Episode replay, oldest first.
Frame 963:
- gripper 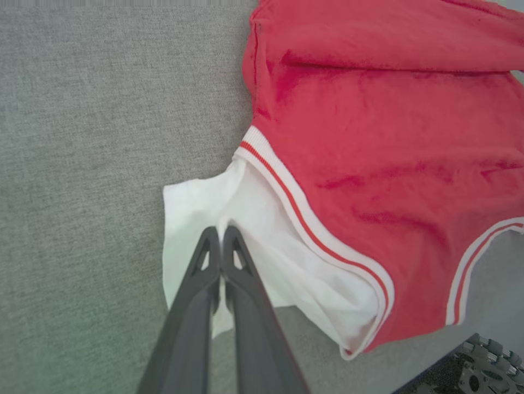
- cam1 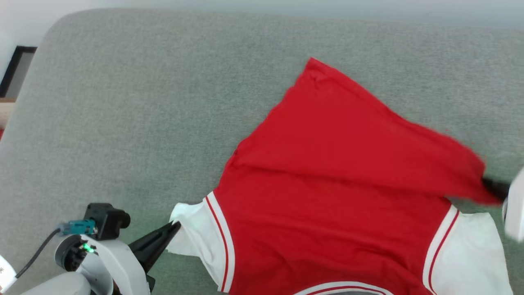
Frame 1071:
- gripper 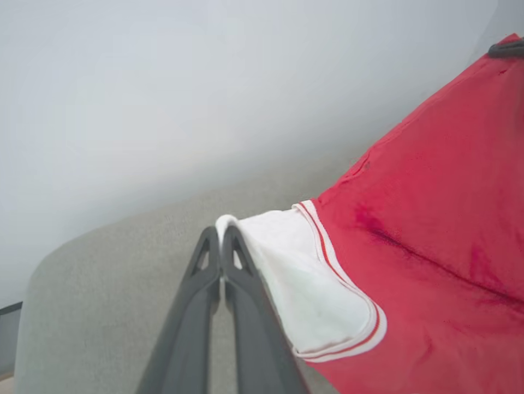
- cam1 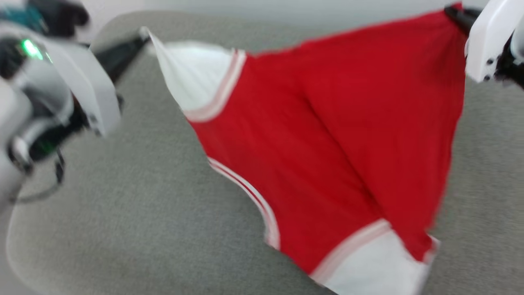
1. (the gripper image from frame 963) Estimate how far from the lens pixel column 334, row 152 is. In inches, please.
6.6
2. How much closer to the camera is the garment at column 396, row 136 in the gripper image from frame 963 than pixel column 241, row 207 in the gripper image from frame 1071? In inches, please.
7.9
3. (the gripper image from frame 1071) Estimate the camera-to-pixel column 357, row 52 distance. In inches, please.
19.2
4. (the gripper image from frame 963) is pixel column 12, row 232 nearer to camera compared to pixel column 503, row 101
Yes.
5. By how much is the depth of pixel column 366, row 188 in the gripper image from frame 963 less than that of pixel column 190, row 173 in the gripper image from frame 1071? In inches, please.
14.8
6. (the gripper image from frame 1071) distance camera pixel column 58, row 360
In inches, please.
10.9
